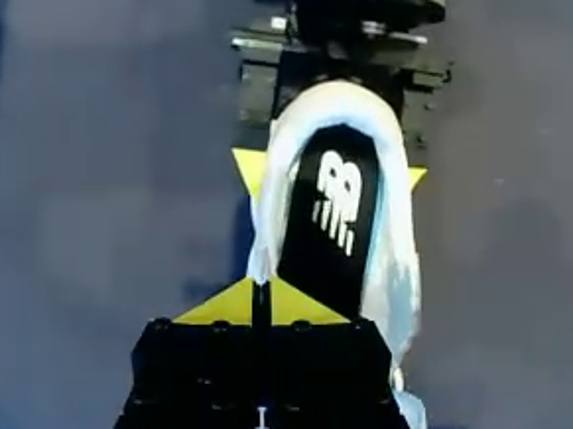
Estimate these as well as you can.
[request] Is the surface at column 432, row 315 or the surface at column 371, row 207 the nearer one?
[reply] The surface at column 371, row 207
[request] From where this photo was taken, how far away is the surface at column 418, row 248?
[reply] 29.7 centimeters
[request] Could you estimate how far the surface at column 79, row 207 is from the camera?
[reply] 29.5 centimeters
[request] Quick one: depth of the surface at column 16, row 390?
[reply] 30.8 centimeters
